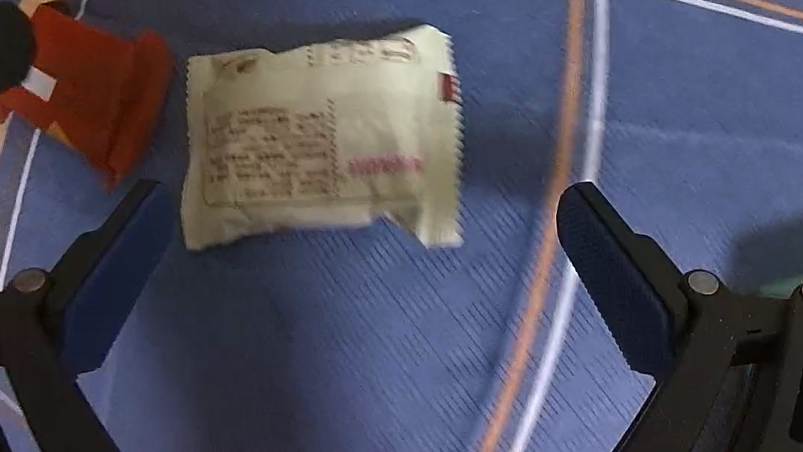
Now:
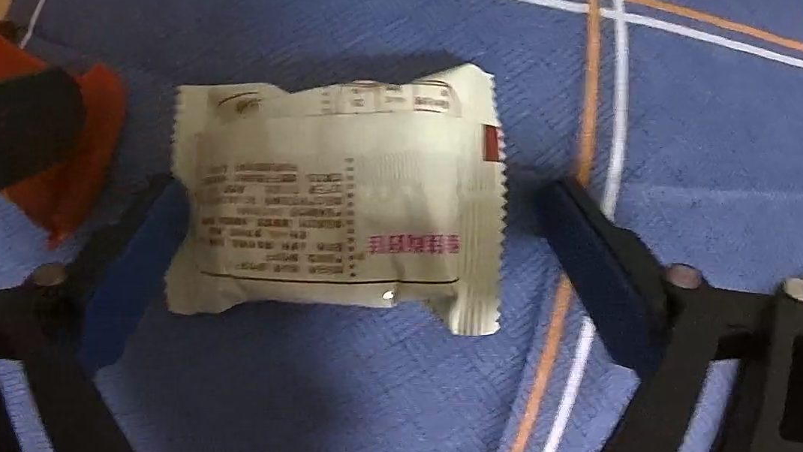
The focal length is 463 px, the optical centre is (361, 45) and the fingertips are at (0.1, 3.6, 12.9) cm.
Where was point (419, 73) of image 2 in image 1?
[391, 31]
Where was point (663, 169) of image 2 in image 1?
[638, 111]
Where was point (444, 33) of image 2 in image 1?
out of view
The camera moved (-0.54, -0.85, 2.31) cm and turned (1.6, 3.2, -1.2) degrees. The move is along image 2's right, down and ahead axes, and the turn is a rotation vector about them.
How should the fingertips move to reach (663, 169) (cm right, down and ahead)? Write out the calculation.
Match in image 1: (638, 111)
Lens distortion: too large to triangulate
Depth ≈ 11.0 cm
Right of the camera ≈ 8.8 cm
Down from the camera ≈ 3.6 cm
Offset = (right, down, depth) - fingertips = (8.8, 3.6, 11.0) - (0.1, 3.6, 12.9) = (8.7, 0.0, -1.9) cm
Is that point where the fingertips would close? no
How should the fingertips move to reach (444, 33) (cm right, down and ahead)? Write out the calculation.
Match in image 1: out of view, so can't triangulate
Depth ≈ 13.1 cm
Right of the camera = (x - centre x) * depth / focal length = (444 - 361) * 13.1 / 463 = 2.3 cm
Down from the camera = (y - centre y) * depth / focal length = (33 - 45) * 13.1 / 463 = -0.3 cm
Offset = (right, down, depth) - fingertips = (2.3, -0.3, 13.1) - (0.1, 3.6, 12.9) = (2.2, -3.9, 0.2) cm
Is that point where the fingertips would close? no
